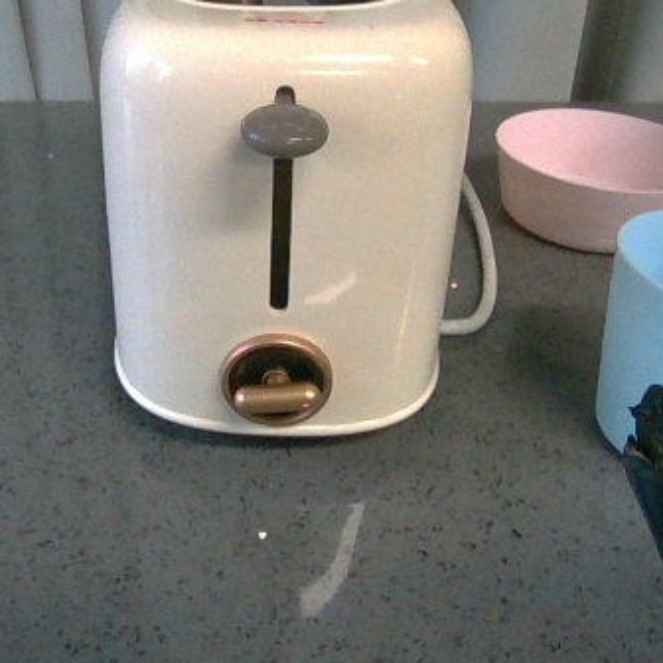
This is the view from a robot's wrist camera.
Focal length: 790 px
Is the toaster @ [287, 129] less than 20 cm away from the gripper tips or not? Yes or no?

yes

